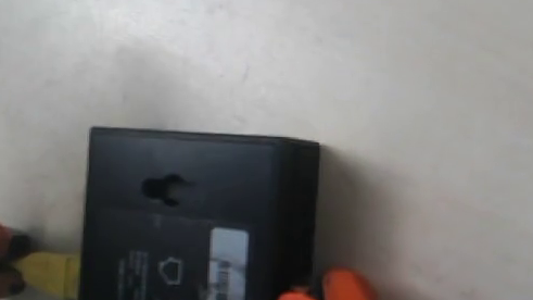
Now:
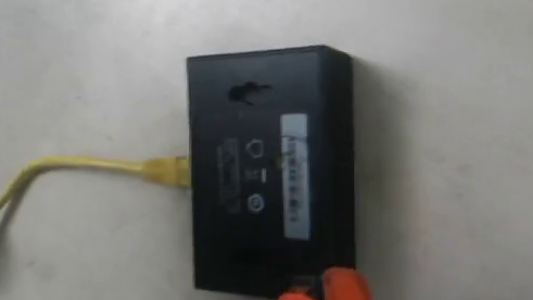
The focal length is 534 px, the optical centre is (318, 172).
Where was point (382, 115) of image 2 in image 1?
[357, 227]
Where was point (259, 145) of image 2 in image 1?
[178, 267]
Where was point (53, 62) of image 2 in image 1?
out of view
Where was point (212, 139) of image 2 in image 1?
[111, 248]
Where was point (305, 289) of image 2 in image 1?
on the gripper
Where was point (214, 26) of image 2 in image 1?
[137, 79]
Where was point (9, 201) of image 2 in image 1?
out of view
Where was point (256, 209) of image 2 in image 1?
out of view
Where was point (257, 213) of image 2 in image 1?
out of view
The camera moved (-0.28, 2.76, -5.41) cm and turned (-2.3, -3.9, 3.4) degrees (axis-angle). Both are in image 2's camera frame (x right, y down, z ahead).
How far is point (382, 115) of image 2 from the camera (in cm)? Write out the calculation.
Match in image 1: (357, 227)
Lens distortion: small
With the camera's turn undone = (357, 227) rotated by (2.3, 3.9, -3.4) degrees = (396, 202)
Disparity in y = 202 - 115 = 87 px
Pixels from centre = 202 - 172 = 30 px
Depth = (focal length * move down - pixels from centre * move ahead) / disparity = (534 * 2.76 - 30 * (-5.41)) / 87 = (1473.84 - (-162.3)) / 87 = 1636.14 / 87 = 18.8 cm
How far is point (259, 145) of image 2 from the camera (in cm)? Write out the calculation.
Match in image 1: (178, 267)
Lens distortion: small
With the camera's turn undone = (178, 267) rotated by (2.3, 3.9, -3.4) degrees = (222, 251)
Disparity in y = 251 - 145 = 106 px
Pixels from centre = 251 - 172 = 79 px
Depth = (focal length * move down - pixels from centre * move ahead) / disparity = (534 * 2.76 - 79 * (-5.41)) / 106 = (1473.84 - (-427.39)) / 106 = 1901.23 / 106 = 17.9 cm
